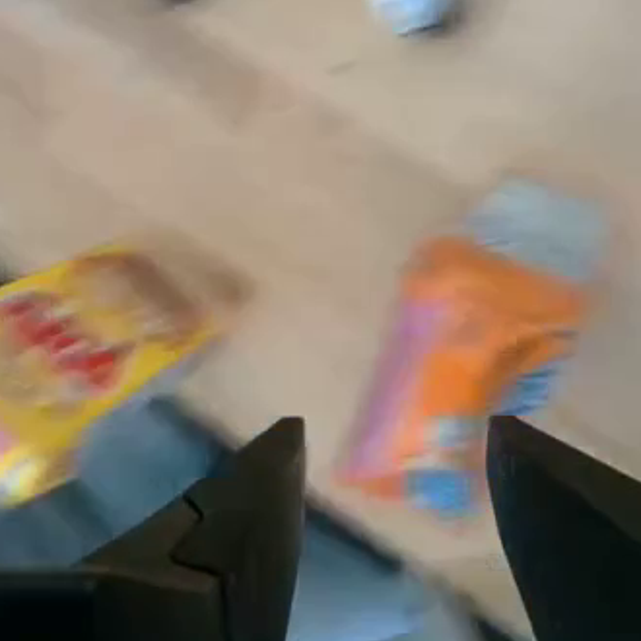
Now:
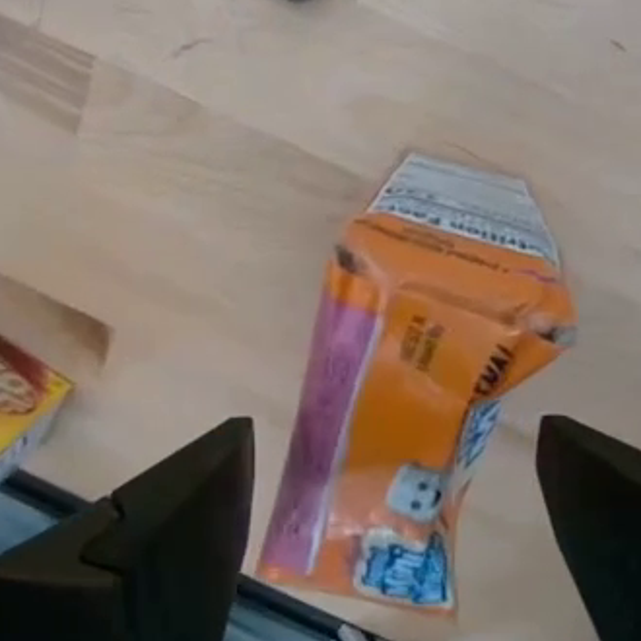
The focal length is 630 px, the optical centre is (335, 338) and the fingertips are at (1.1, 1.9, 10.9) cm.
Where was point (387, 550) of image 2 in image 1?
[429, 471]
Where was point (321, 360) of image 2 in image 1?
[393, 332]
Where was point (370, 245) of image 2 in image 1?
[443, 258]
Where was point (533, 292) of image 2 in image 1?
[560, 303]
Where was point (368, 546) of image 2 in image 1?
[416, 467]
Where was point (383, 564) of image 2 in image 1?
[423, 483]
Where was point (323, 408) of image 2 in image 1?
[389, 366]
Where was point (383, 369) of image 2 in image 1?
[434, 346]
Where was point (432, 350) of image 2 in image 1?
[472, 336]
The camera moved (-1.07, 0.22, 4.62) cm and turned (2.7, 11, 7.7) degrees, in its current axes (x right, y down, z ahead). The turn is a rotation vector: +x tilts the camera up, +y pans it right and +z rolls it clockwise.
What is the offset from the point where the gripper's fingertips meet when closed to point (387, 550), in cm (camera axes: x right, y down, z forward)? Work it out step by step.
Same point in image 1: (429, 471)
Lens distortion: small
Without the rotation = (429, 471) rotated by (-2.7, -11, -7.7) degrees = (327, 495)
Disparity in x = 327 - 387 = -60 px
Pixels from centre = 327 - 335 = -8 px
Depth = (focal length * move right - pixels from centre * move ahead) / disparity = (630 * (-1.07) - (-8) * 4.62) / (-60) = (-674.1 - (-36.96)) / (-60) = -637.14 / (-60) = 10.6 cm
Right of the camera = (x - centre x) * depth / focal length = (387 - 335) * 10.6 / 630 = 0.9 cm
Down from the camera = (y - centre y) * depth / focal length = (550 - 338) * 10.6 / 630 = 3.6 cm
Offset = (right, down, depth) - fingertips = (0.9, 3.6, 10.6) - (1.1, 1.9, 10.9) = (-0.2, 1.7, -0.3) cm
If I closed now, would that point be between the fingertips? maybe
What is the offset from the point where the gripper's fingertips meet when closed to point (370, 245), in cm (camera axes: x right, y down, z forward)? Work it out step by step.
Same point in image 1: (443, 258)
Lens distortion: small
Without the rotation = (443, 258) rotated by (-2.7, -11, -7.7) degrees = (312, 283)
Disparity in x = 312 - 370 = -58 px
Pixels from centre = 312 - 335 = -23 px
Depth = (focal length * move right - pixels from centre * move ahead) / disparity = (630 * (-1.07) - (-23) * 4.62) / (-58) = (-674.1 - (-106.26)) / (-58) = -567.84 / (-58) = 9.8 cm
Right of the camera = (x - centre x) * depth / focal length = (370 - 335) * 9.8 / 630 = 0.5 cm
Down from the camera = (y - centre y) * depth / focal length = (245 - 338) * 9.8 / 630 = -1.4 cm
Offset = (right, down, depth) - fingertips = (0.5, -1.4, 9.8) - (1.1, 1.9, 10.9) = (-0.6, -3.3, -1.1) cm
If I closed now, would that point be between the fingertips? no
